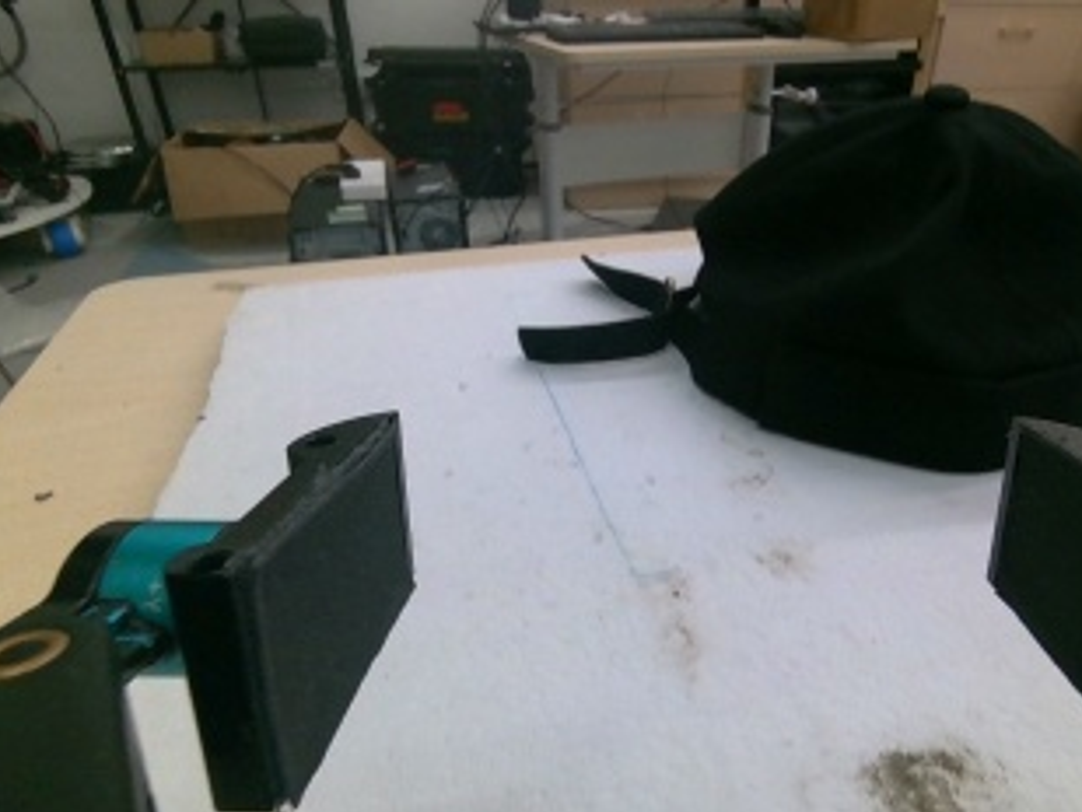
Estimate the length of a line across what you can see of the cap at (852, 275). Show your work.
Real size ≈ 14.0 cm
Endpoints: (804, 440), (906, 98)
Apparent size = √((906 − 804)² + (440 − 98)²) = 357 px
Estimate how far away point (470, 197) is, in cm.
276.5
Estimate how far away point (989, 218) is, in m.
0.264
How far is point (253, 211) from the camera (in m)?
2.243
